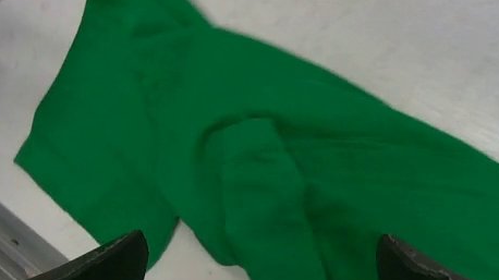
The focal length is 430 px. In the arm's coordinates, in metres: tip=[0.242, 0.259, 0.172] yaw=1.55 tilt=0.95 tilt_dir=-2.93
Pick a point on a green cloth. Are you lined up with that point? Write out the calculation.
Green cloth: at (172, 117)
Spot straight below the gripper: (332, 227)
Offset right in the image ≈ -0.123 m
Offset up in the image ≈ 0.079 m
Image right, in the arm's axes = (cos(yaw), sin(yaw)) = (cos(1.55), sin(1.55)) = (0.021, 1.000)
Image up, in the arm's axes = (-sin(yaw), cos(yaw)) = (-1.000, 0.021)
Move = offset right · image right + offset up · image up = -0.123 · (0.021, 1.000) + 0.079 · (-1.000, 0.021) = (-0.082, -0.121) m
New position = tip + move = (0.242, 0.259) + (-0.082, -0.121) = (0.160, 0.138) m
Length of the move = √((-0.082)² + (-0.121)²) = 0.146 m
Lined up (within 0.02 m)? 0.146 ≥ 0.02, so no
